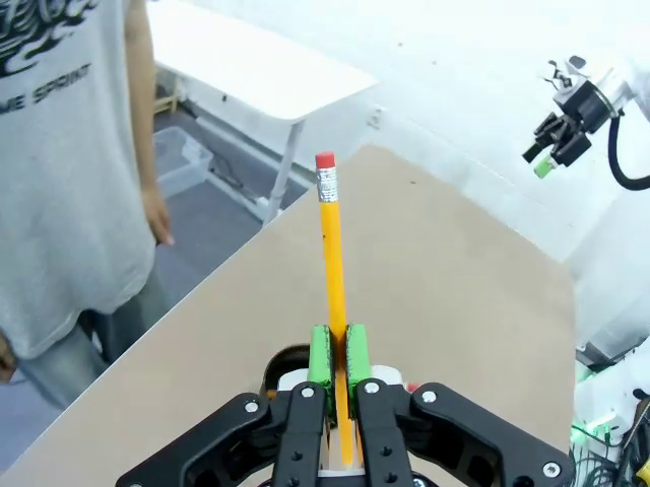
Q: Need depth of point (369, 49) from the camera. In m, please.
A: 1.589
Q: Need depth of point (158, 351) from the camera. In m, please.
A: 0.367
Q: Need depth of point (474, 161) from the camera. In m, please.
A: 1.657
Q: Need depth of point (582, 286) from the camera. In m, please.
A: 1.675
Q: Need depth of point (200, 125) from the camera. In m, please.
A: 2.241
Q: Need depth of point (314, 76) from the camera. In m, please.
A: 1.024
